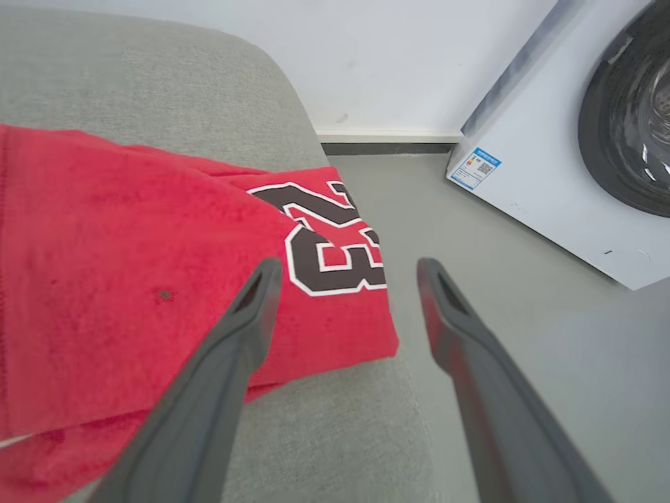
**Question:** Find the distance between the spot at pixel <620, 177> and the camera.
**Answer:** 26.1 inches from the camera.

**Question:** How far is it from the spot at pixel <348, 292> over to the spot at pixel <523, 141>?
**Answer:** Around 28.6 inches, point to point.

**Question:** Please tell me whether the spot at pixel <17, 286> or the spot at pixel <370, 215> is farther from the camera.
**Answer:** The spot at pixel <370, 215> is further.

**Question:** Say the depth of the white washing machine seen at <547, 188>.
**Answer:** 31.2 inches or so.

